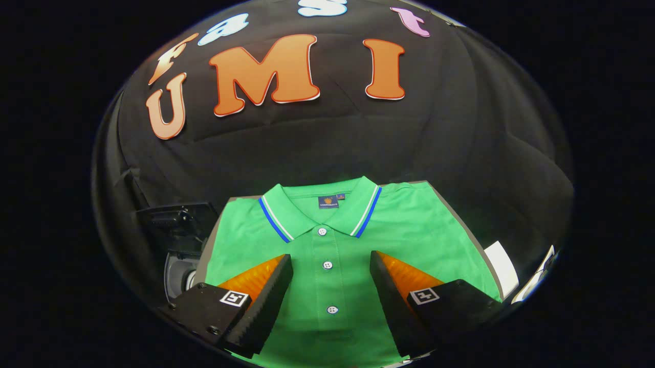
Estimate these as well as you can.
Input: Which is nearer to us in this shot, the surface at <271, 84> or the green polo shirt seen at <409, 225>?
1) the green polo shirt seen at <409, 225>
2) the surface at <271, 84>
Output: 1
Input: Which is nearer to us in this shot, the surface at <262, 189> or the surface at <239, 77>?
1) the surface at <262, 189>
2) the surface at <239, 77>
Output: 2
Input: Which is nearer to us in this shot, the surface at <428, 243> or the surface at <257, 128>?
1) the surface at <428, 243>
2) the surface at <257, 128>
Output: 1
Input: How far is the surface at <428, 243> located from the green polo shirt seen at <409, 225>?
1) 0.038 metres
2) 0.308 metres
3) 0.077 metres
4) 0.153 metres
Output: 1
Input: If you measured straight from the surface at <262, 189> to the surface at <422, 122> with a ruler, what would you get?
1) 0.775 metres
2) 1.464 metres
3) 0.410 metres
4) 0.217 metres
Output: 1
